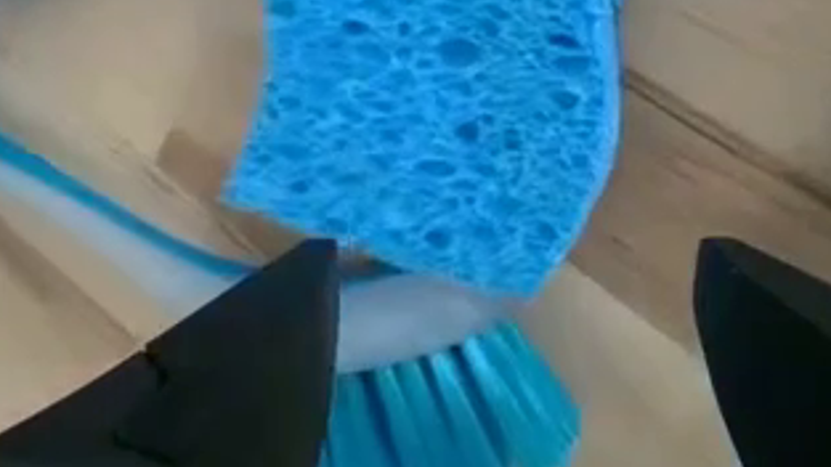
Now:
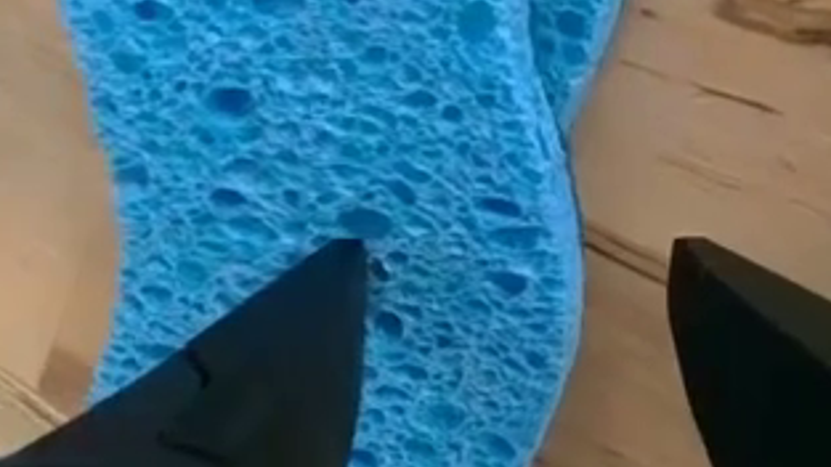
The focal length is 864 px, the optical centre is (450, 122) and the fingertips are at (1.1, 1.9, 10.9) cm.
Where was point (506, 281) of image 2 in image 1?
[562, 99]
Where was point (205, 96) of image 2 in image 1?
out of view
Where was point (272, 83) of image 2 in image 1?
out of view
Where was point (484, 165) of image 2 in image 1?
[554, 8]
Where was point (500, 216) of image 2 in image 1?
[562, 48]
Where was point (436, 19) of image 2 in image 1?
out of view
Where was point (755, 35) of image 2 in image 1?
out of view
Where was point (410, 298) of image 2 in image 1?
[488, 109]
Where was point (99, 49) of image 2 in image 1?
out of view
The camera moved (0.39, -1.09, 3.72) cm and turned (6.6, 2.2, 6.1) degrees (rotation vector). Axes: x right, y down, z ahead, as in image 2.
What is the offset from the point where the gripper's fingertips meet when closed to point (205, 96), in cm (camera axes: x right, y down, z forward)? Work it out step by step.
In image 1: out of view, so can't triangulate
Estimated depth: about 10.9 cm
Right of the camera = (x - centre x) * depth / focal length = (205 - 450) * 10.9 / 864 = -3.1 cm
Down from the camera = (y - centre y) * depth / focal length = (96 - 122) * 10.9 / 864 = -0.3 cm
From the fingertips = (right, down, depth) - fingertips = (-3.1, -0.3, 10.9) - (1.1, 1.9, 10.9) = (-4.2, -2.2, 0.0) cm
Between the fingers? no
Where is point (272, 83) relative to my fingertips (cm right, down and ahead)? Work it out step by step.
In image 1: out of view, so can't triangulate
Estimated depth: about 10.6 cm
Right of the camera = (x - centre x) * depth / focal length = (272 - 450) * 10.6 / 864 = -2.2 cm
Down from the camera = (y - centre y) * depth / focal length = (83 - 122) * 10.6 / 864 = -0.5 cm
From the fingertips = (right, down, depth) - fingertips = (-2.2, -0.5, 10.6) - (1.1, 1.9, 10.9) = (-3.3, -2.4, -0.3) cm
Between the fingers? no
